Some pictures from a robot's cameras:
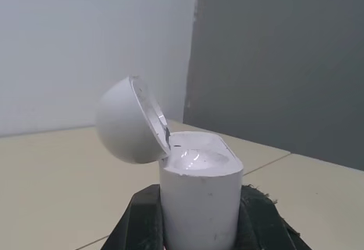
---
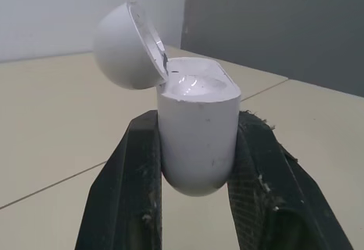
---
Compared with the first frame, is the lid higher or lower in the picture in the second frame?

higher

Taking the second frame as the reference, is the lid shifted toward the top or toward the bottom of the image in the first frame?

toward the bottom

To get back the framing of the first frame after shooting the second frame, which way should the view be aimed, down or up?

up

